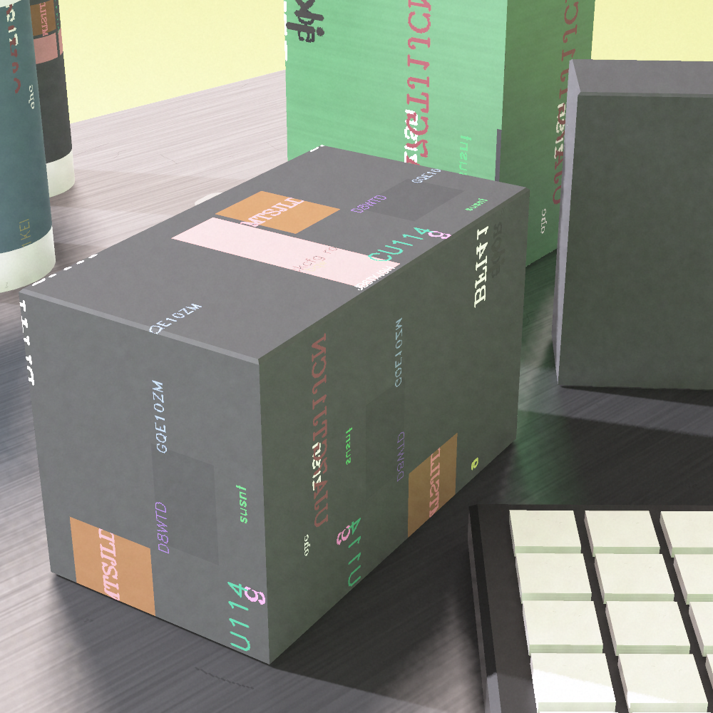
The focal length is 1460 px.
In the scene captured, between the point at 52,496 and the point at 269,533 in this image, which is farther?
the point at 52,496

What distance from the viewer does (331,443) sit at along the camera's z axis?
1.104ft

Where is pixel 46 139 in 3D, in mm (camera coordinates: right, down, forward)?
(-129, -90, 605)

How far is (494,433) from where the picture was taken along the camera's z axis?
16.39 inches

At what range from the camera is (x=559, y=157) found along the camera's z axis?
54.4cm

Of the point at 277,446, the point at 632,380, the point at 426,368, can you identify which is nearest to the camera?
the point at 277,446

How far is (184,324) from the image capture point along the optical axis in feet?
1.044

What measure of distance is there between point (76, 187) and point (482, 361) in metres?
0.287

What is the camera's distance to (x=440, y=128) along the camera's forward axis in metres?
0.521

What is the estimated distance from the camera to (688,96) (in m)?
0.417

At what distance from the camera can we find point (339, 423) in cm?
33.7

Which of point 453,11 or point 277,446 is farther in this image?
point 453,11

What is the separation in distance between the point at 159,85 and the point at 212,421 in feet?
9.527

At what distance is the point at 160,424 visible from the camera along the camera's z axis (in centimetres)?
32.6

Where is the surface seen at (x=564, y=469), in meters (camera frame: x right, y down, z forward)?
(0.060, 0.032, 0.417)

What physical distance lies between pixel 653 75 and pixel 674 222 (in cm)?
4.5

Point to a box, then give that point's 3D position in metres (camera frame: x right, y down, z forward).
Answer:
(275, 388), at (-0.017, 0.007, 0.310)

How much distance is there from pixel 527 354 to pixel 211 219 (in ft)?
0.483
